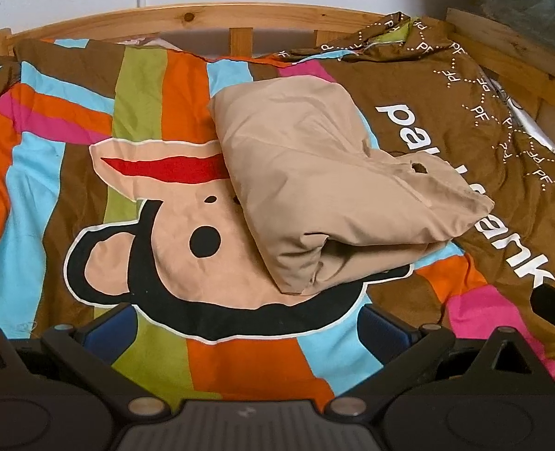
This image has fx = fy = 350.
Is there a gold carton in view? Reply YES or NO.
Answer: NO
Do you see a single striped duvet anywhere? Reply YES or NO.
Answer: YES
